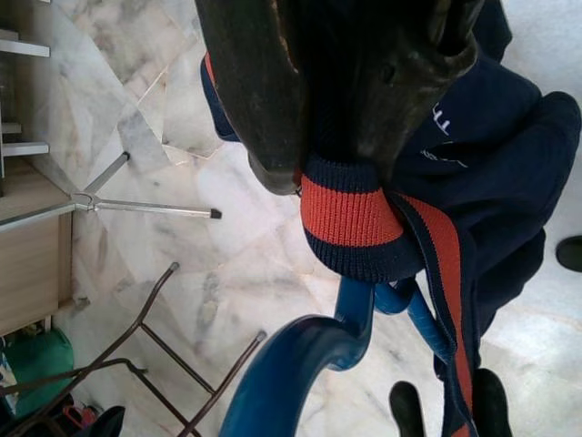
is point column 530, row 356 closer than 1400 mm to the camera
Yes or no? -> Yes
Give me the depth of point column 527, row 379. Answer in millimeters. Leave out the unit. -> 762
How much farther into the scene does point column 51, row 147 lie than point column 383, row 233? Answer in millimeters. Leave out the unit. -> 1458
